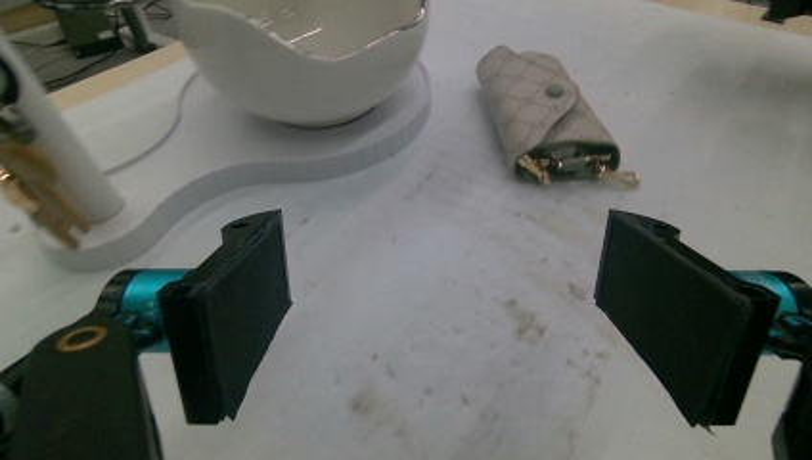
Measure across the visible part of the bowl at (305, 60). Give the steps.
Physical size ≈ 11.3 cm
Edges: (196, 63), (414, 63)
Size in pixels = 414 − 196 = 218 px
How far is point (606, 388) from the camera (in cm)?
16.0
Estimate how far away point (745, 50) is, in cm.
35.2
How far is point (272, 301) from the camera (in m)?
0.09
